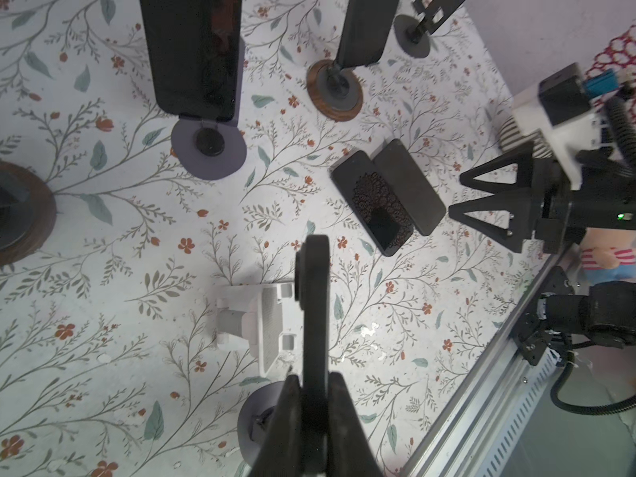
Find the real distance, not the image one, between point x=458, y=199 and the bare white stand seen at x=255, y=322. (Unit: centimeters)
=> That's roughly 42.0 centimeters.
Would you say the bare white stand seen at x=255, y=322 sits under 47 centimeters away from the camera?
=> yep
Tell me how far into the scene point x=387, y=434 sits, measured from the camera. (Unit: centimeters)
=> Maybe 35.9 centimeters.
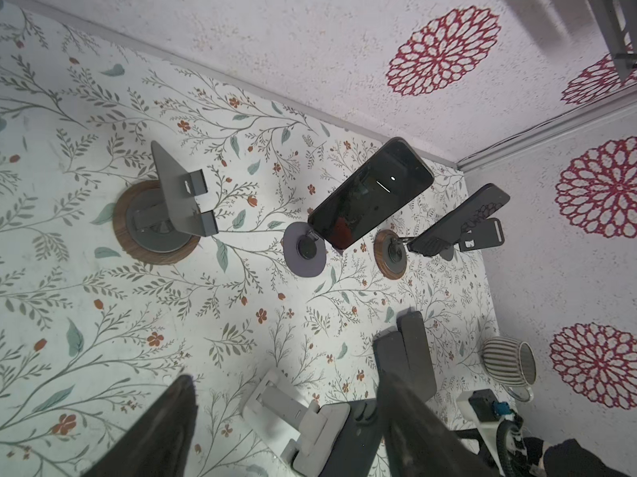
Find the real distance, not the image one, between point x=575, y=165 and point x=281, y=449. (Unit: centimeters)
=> That's roughly 88.5 centimeters.
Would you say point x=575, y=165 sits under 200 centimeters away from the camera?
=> yep
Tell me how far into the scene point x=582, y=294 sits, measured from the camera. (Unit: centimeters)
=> Maybe 71.5 centimeters.
